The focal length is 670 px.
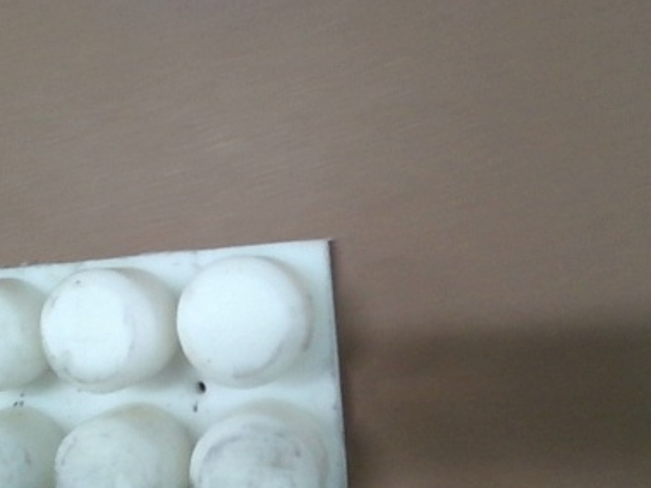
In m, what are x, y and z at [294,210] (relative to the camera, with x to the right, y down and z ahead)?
(-0.007, -0.008, 0.156)

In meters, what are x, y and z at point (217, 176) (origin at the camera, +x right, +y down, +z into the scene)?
(-0.026, -0.016, 0.158)

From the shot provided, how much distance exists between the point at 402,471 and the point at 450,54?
0.307ft

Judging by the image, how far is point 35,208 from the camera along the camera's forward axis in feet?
0.539

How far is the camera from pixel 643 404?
144 millimetres

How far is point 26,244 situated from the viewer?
0.164m

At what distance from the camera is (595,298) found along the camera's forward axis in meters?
0.147

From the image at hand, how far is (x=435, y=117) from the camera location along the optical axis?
15.2cm

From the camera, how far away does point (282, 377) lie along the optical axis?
0.144 metres

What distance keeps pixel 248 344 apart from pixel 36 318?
0.051 metres

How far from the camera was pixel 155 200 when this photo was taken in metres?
0.160

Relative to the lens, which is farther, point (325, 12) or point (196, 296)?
point (325, 12)

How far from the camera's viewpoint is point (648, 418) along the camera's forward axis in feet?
0.473

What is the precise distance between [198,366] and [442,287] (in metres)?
0.057

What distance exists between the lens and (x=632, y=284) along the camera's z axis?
146mm

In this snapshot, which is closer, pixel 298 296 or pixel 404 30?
pixel 298 296

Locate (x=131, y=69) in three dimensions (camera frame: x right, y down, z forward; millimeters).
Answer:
(-48, -43, 162)

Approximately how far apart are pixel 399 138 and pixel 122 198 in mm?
68

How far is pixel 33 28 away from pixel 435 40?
0.326 ft
